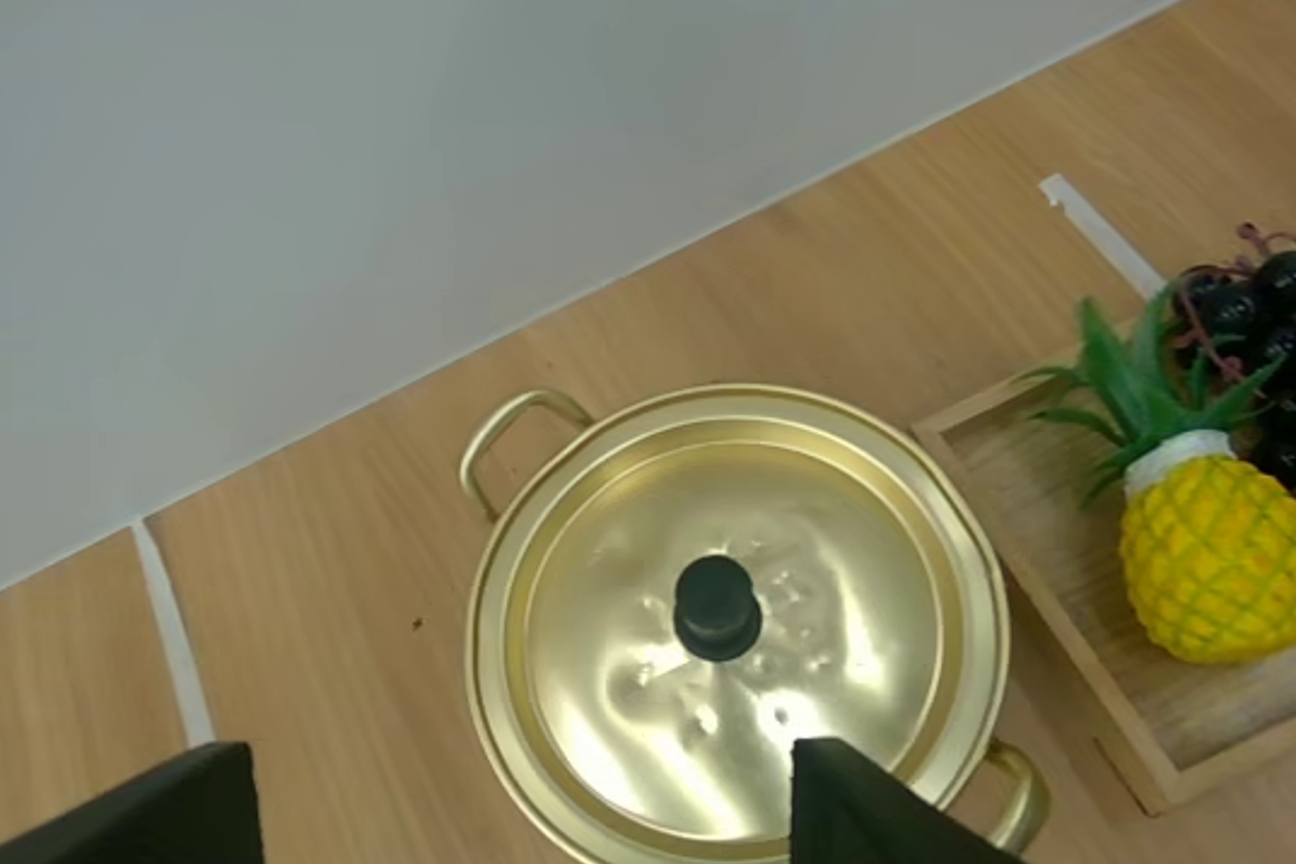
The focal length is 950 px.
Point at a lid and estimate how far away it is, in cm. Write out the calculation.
Position in the image: (824, 717)
Edge pixels: (495, 771), (963, 506)
Size in the image = √((963 − 495)² + (771 − 506)²) = 538 px
True size ≈ 16.8 cm
Depth = focal length × true size ÷ size in the image = 950 × 16.8 ÷ 538 = 29.7 cm
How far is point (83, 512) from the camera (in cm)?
42.8
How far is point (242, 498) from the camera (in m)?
0.441
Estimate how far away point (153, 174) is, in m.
0.308
